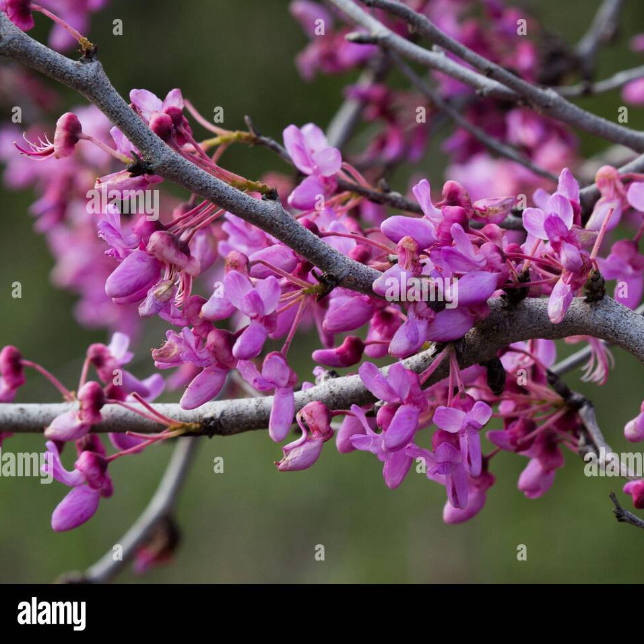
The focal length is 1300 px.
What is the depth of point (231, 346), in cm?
14.9
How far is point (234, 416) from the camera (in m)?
0.16
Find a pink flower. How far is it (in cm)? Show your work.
Pixel: (80, 484)
Edges: (68, 529), (91, 436)
Size in pixels = sqrt((91 - 68)^2 + (529 - 436)^2) = 96 px
True size ≈ 1.2 cm
Distance = focal length * true size / size in pixels = 1300 * 1.2 / 96 = 16.2 cm
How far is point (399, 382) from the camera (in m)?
0.15
